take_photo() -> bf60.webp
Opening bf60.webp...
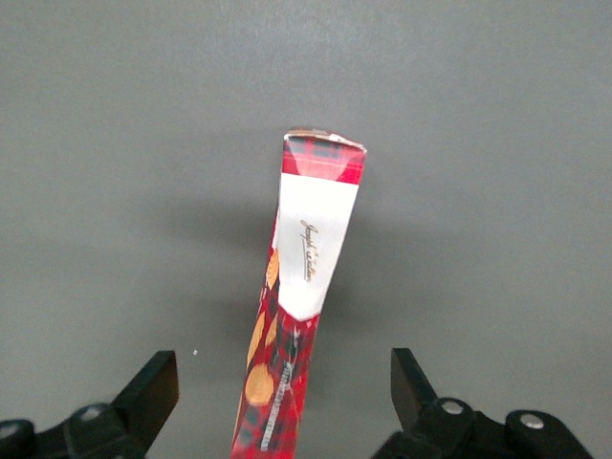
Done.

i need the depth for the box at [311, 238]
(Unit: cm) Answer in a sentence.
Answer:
In camera coordinates, the box at [311, 238] has a depth of 19 cm.
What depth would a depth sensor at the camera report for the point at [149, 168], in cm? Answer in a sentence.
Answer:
In this image, the depth of the point at [149, 168] is roughly 28 cm.
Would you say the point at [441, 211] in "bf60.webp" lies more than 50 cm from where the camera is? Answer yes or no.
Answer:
no
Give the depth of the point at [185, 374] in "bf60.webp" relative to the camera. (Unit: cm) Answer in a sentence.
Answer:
The point at [185, 374] in "bf60.webp" lies at roughly 33 cm from the camera.
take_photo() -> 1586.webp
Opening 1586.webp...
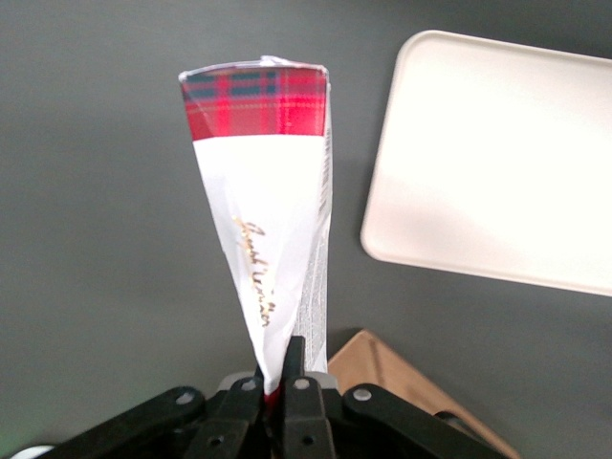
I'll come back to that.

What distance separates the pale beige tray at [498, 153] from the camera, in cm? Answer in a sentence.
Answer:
From where the picture was taken, the pale beige tray at [498, 153] is about 43 cm away.
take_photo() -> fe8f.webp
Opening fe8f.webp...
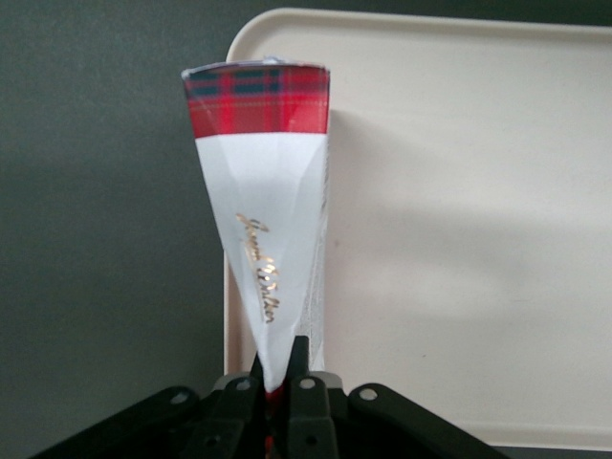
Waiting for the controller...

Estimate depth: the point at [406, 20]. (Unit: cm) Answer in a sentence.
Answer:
The point at [406, 20] sits 20 cm from the camera.
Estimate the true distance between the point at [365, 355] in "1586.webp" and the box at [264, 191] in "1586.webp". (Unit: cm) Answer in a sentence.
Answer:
The straight-line distance between the point at [365, 355] in "1586.webp" and the box at [264, 191] in "1586.webp" is 39 cm.
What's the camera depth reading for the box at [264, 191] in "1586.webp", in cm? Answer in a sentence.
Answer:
From the lens, the box at [264, 191] in "1586.webp" is about 12 cm away.
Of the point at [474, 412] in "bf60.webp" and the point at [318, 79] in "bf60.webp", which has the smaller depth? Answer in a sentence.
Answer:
From the camera's viewpoint, the closer of the point at [474, 412] in "bf60.webp" and the point at [318, 79] in "bf60.webp" is the point at [474, 412] in "bf60.webp".
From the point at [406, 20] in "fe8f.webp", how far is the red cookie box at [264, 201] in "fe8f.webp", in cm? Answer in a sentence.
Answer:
The 3D distance between the point at [406, 20] in "fe8f.webp" and the red cookie box at [264, 201] in "fe8f.webp" comes to 15 cm.
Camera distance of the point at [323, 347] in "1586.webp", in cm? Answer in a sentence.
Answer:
In camera coordinates, the point at [323, 347] in "1586.webp" has a depth of 24 cm.
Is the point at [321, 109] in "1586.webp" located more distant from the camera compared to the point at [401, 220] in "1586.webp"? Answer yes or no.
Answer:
no
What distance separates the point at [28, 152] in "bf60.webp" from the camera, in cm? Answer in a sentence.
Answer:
The distance from the camera to the point at [28, 152] in "bf60.webp" is 28 cm.
